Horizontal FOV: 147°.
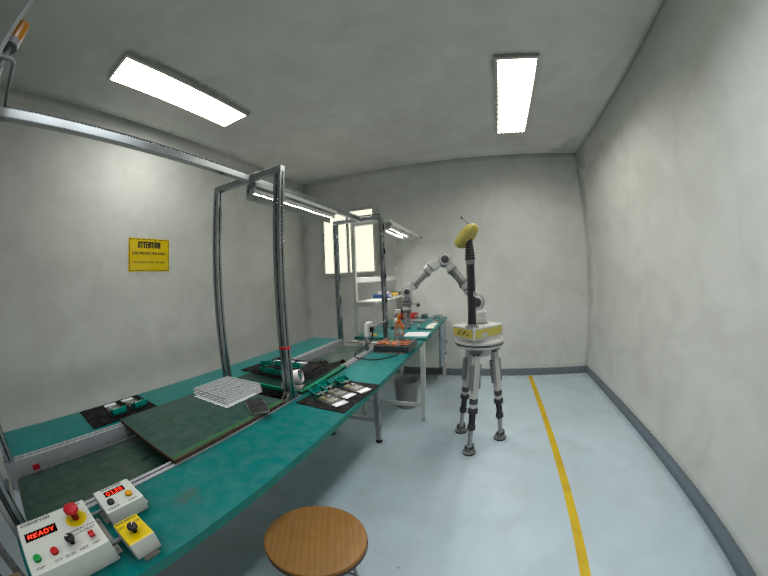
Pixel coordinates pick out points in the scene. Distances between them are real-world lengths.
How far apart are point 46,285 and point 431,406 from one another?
11.065 ft

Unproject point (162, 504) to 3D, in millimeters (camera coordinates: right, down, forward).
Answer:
(-508, 497, 422)

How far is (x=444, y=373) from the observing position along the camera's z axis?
3.51m

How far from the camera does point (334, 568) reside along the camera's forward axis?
562 mm

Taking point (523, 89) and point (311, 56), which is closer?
point (311, 56)

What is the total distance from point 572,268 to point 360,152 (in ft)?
9.23

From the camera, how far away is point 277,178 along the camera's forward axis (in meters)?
1.13

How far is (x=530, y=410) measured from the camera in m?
2.33

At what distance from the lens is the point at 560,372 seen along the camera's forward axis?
3.09 m

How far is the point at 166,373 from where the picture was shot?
81.16 inches

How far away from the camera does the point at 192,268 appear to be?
2.42 metres

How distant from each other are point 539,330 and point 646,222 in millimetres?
1907

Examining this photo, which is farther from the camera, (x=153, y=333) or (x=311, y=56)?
(x=153, y=333)

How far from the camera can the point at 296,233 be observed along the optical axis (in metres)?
4.06

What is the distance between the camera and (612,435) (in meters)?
1.60

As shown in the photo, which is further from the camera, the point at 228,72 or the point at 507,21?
the point at 228,72

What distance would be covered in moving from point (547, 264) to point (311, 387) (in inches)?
117.72

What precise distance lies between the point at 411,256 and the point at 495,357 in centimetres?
201.1

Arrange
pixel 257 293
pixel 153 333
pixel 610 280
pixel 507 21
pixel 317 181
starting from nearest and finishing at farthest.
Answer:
pixel 507 21 < pixel 153 333 < pixel 610 280 < pixel 257 293 < pixel 317 181

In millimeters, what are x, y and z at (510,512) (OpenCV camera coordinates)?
(660, 1172, 1156)

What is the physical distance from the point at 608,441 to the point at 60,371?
3932 millimetres

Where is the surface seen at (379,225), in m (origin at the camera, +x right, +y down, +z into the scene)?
(-0.035, -0.482, 2.275)

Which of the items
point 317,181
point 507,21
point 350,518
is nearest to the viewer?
point 350,518
